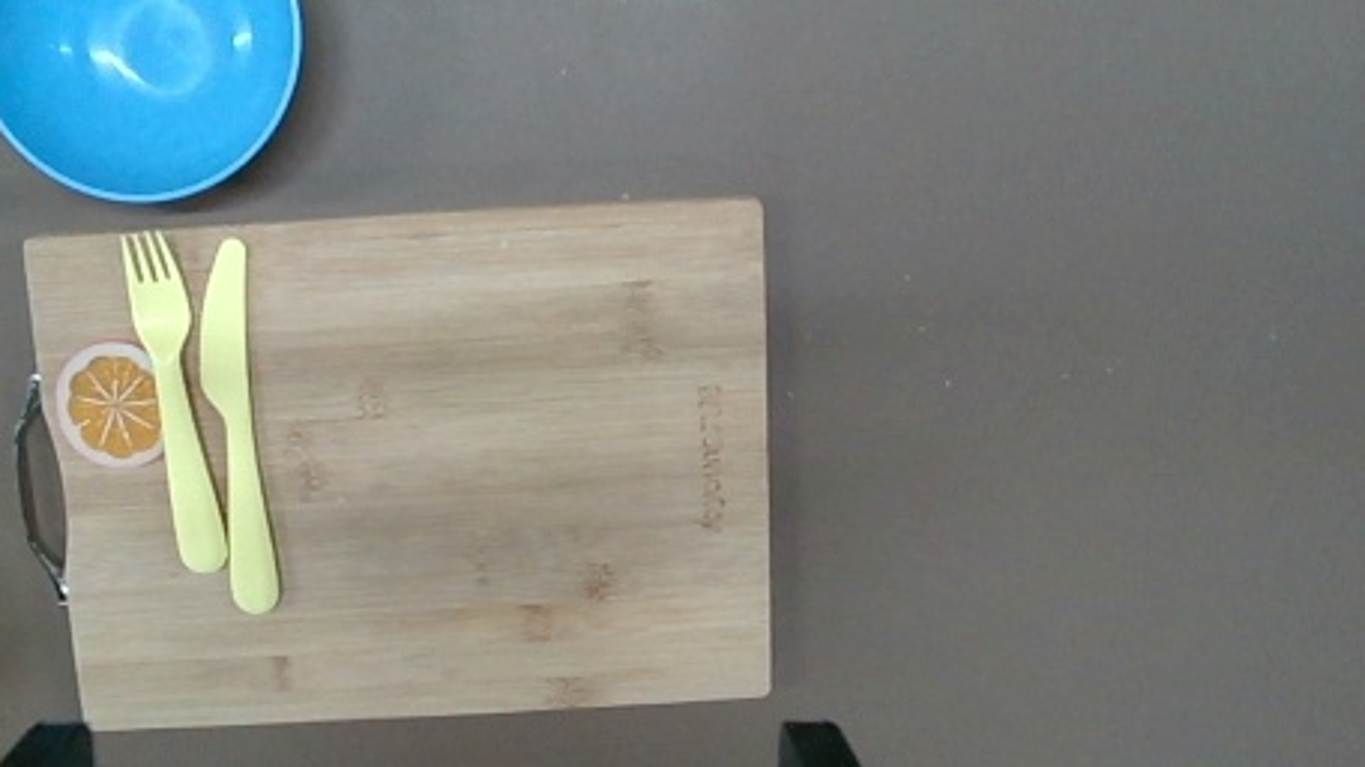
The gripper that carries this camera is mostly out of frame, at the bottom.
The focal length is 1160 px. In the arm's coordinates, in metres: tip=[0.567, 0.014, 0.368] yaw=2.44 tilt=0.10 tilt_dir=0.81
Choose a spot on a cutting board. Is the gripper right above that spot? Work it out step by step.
Cutting board: pixel (513, 402)
Where the gripper would land: (494, 294)
Error right in the image ≈ 0.008 m
Error up in the image ≈ -0.050 m
Image right, in the arm's axes = (cos(yaw), sin(yaw)) = (cos(2.44), sin(2.44)) = (-0.764, 0.645)
Image up, in the arm's axes = (-sin(yaw), cos(yaw)) = (-0.645, -0.764)
Move = error right × image right + error up × image up = 0.008 × (-0.764, 0.645) + (-0.050) × (-0.645, -0.764) = (0.026, 0.043) m
Goal = tip + move = (0.567, 0.014) + (0.026, 0.043) = (0.593, 0.057) m
Length of the move = √(0.026² + 0.043²) = 0.050 m
Lined up (within 0.02 m)? 0.050 ≥ 0.02, so no
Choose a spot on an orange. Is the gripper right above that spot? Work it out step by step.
Orange: pixel (106, 384)
Where the gripper would land: (494, 294)
Error right in the image ≈ -0.175 m
Error up in the image ≈ -0.038 m
Image right, in the arm's axes = (cos(yaw), sin(yaw)) = (cos(2.44), sin(2.44)) = (-0.764, 0.645)
Image up, in the arm's axes = (-sin(yaw), cos(yaw)) = (-0.645, -0.764)
Move = error right × image right + error up × image up = -0.175 × (-0.764, 0.645) + (-0.038) × (-0.645, -0.764) = (0.158, -0.084) m
Goal = tip + move = (0.567, 0.014) + (0.158, -0.084) = (0.725, -0.070) m
Length of the move = √(0.158² + (-0.084)²) = 0.179 m
Lined up (within 0.02 m)? 0.179 ≥ 0.02, so no
